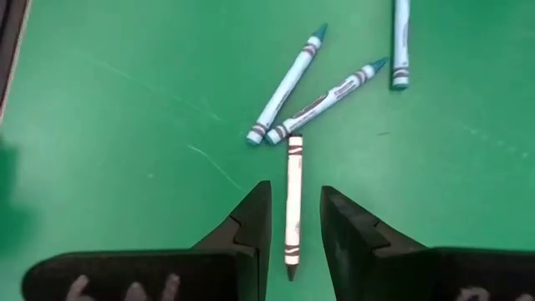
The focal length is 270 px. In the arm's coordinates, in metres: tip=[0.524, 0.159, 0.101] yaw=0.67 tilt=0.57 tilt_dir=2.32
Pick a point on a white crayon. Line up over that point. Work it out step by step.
White crayon: at (292, 196)
Going straight down, the gripper lands at: (291, 201)
Gap right in the picture ≈ 0.000 m
Gap up in the picture ≈ 0.002 m
Picture right, in the arm's axes = (cos(yaw), sin(yaw)) = (cos(0.67), sin(0.67)) = (0.784, 0.621)
Picture up, in the arm's axes = (-sin(yaw), cos(yaw)) = (-0.621, 0.784)
Move = gap right * picture right + gap up * picture up = 0.000 * (0.784, 0.621) + 0.002 * (-0.621, 0.784) = (-0.001, 0.002) m
Target = tip + move = (0.524, 0.159) + (-0.001, 0.002) = (0.523, 0.161) m
Length of the move = sqrt((-0.001)^2 + 0.002^2) = 0.002 m
Already lined up (within 0.02 m)? 0.002 < 0.02, so yes
